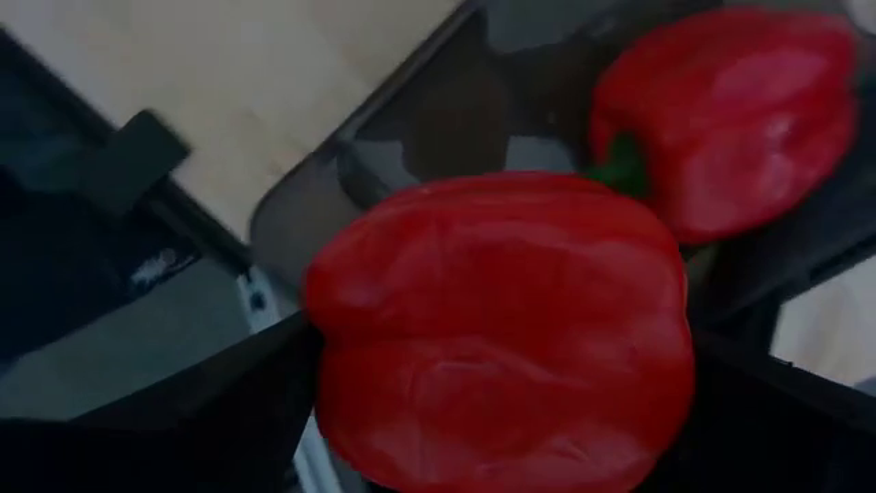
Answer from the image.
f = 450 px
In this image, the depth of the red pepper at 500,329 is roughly 8 cm.
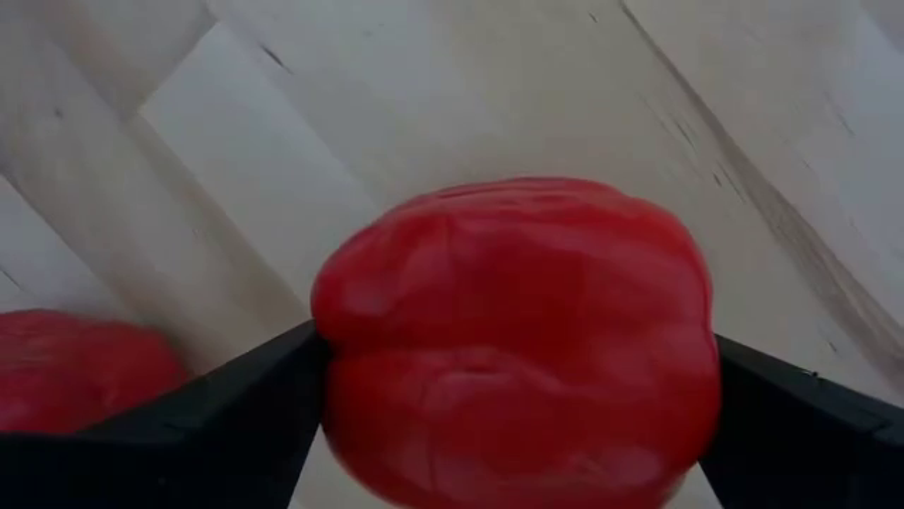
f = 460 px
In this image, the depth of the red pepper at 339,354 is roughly 9 cm.
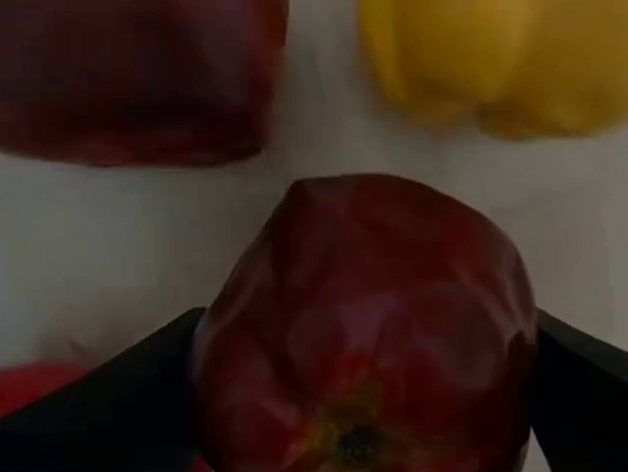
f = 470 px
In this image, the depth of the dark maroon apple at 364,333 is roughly 7 cm.
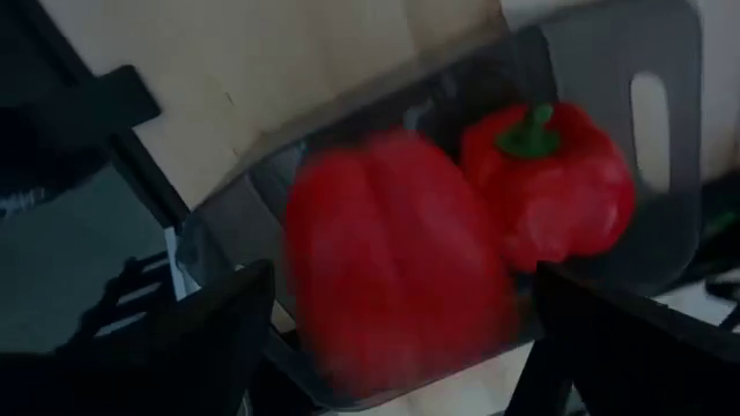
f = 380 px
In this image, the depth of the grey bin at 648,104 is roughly 21 cm.
